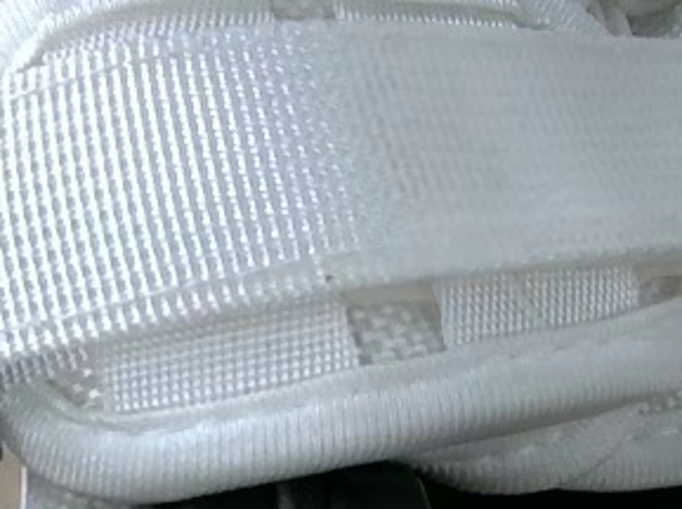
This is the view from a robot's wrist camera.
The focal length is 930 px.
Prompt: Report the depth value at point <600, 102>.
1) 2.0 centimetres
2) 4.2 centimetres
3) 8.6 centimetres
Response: 3)

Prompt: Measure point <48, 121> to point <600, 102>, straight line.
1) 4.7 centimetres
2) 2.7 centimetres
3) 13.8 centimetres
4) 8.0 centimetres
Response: 1)

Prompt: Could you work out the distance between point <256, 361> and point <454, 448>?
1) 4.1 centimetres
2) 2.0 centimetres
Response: 2)

